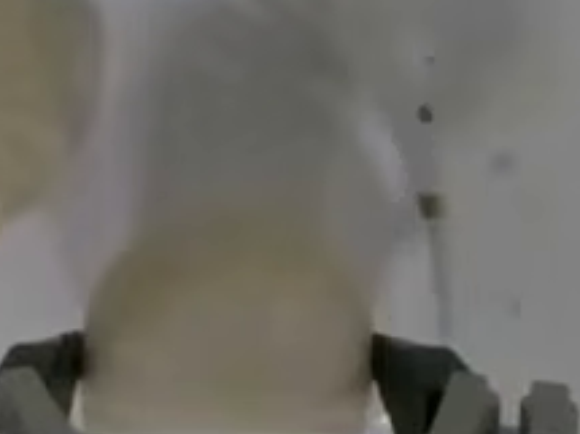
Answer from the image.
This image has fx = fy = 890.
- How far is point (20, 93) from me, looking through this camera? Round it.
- 27 centimeters.
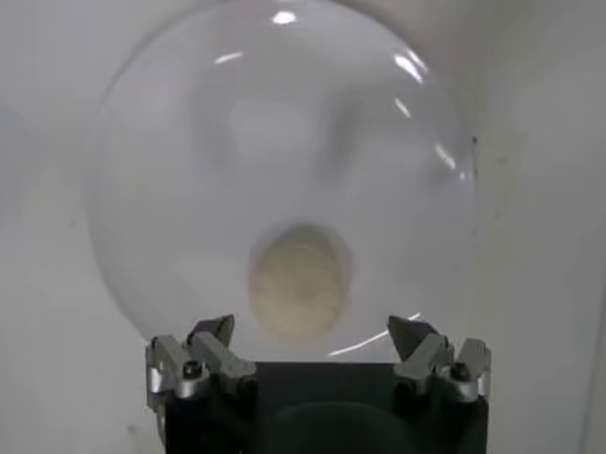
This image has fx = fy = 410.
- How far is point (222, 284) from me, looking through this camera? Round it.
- 34 centimeters.
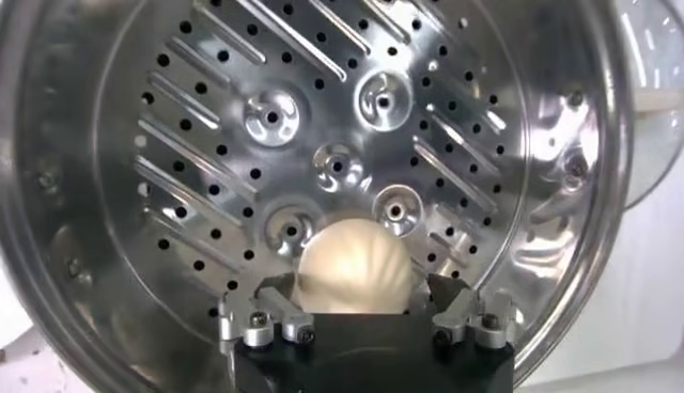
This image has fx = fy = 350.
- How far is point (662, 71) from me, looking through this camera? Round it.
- 44 centimeters.
